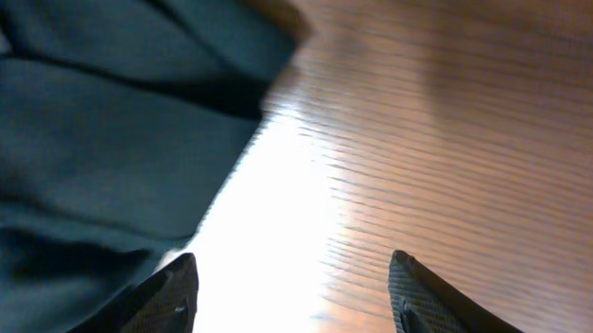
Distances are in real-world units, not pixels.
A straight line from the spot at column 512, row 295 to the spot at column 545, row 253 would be 3.1 cm long.
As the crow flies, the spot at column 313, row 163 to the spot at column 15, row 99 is 15.3 cm.
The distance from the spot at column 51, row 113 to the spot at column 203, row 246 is 10.7 cm.
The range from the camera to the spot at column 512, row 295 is 17.0 cm.
